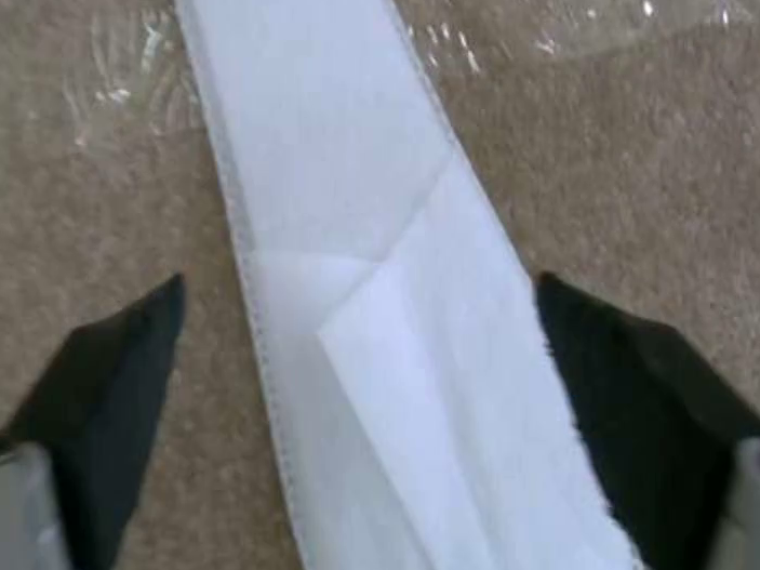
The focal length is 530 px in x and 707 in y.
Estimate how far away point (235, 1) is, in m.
0.203
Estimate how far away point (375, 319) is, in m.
0.185
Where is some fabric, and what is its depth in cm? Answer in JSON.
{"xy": [452, 526], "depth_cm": 17.3}
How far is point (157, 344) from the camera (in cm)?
11.1
